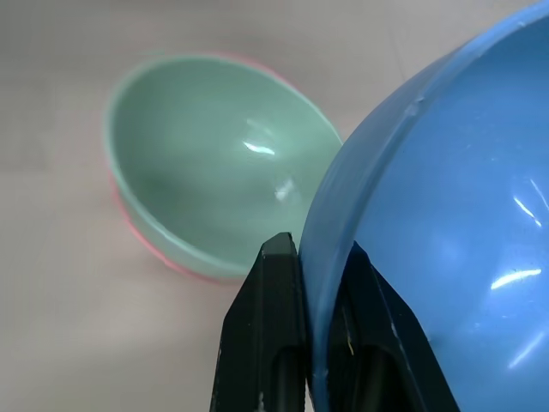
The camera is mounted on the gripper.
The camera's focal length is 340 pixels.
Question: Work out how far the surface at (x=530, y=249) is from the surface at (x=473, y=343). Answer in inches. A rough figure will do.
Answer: 2 inches

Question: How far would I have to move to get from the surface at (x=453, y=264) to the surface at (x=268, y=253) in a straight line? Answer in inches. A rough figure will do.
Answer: 4 inches

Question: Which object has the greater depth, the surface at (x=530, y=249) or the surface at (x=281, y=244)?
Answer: the surface at (x=530, y=249)

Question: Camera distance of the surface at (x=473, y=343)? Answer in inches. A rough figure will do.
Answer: 6 inches

